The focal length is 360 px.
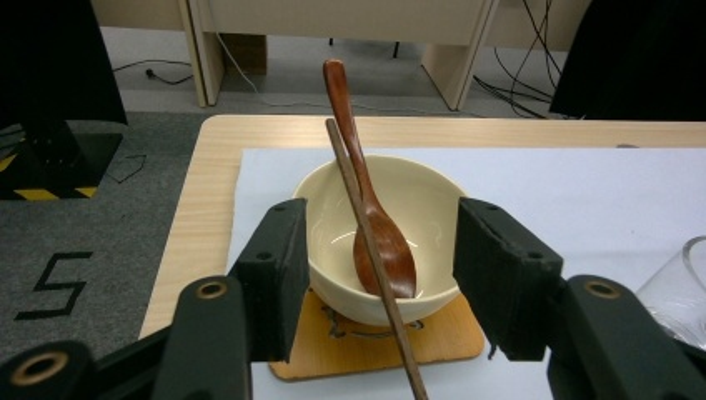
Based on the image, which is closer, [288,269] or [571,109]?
[288,269]

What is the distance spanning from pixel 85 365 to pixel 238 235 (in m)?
0.242

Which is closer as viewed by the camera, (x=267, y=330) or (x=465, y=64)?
(x=267, y=330)

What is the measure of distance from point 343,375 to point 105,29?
2.673 meters

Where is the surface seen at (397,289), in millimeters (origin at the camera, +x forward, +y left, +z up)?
(224, -28, -55)

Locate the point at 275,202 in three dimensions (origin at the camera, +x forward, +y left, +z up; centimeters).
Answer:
(31.8, 6.7, -0.1)

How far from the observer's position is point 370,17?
1473 millimetres

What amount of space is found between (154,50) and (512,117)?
6.476 ft

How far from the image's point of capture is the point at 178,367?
0.164ft

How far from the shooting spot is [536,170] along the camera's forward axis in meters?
0.388

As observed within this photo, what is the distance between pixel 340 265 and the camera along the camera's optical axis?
0.849 ft

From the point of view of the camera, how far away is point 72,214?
1.110m

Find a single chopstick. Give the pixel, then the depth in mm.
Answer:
(375, 269), 182 mm

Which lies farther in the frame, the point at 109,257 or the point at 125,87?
the point at 125,87

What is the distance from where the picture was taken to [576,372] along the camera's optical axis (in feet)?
0.203

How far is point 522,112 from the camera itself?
1899 mm

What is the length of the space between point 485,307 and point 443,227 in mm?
176

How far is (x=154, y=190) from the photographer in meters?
1.219

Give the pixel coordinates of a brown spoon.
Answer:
(367, 207)
